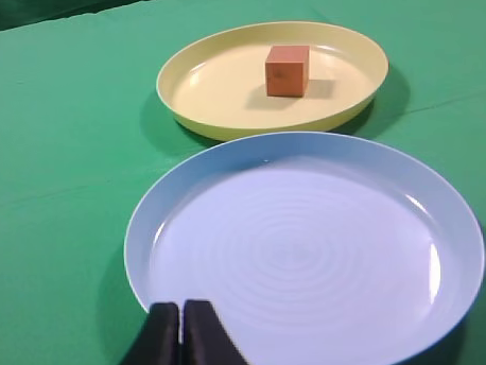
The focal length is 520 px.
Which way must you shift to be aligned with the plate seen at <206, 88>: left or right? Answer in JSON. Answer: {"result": "right"}
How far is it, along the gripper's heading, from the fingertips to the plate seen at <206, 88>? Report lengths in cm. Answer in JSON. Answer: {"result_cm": 39.7}
